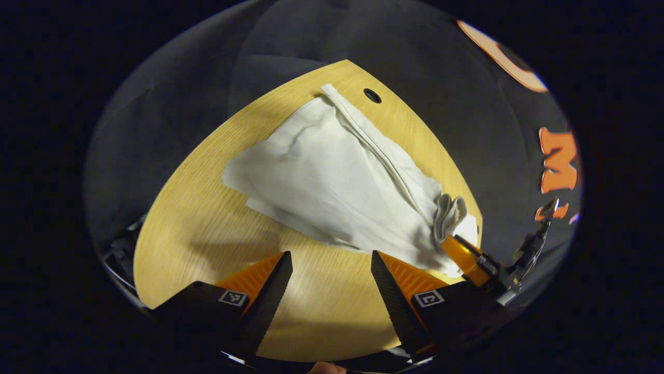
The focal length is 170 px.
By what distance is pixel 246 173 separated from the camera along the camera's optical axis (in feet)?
0.516

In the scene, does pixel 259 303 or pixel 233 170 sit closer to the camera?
pixel 259 303

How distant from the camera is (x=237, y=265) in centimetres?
13.5

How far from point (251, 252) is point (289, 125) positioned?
17.0cm

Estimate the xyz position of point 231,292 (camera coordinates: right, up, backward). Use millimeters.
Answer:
(-54, -63, -61)

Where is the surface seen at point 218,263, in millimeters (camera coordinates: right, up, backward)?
(-118, -87, -126)

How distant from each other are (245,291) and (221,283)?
2.0cm

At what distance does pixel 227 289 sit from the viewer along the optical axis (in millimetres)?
63

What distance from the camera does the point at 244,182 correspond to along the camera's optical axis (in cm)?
15.6

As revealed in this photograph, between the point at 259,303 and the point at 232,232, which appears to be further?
the point at 232,232

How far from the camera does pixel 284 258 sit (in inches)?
4.93

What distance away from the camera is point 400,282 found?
8.5cm

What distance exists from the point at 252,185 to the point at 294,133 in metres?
0.086

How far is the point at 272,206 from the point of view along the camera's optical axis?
0.546ft

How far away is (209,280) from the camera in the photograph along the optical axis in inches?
4.51

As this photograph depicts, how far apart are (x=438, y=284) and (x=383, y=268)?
0.047m

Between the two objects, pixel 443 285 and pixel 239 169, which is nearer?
pixel 443 285

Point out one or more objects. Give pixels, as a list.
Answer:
- wooden table (197,218)
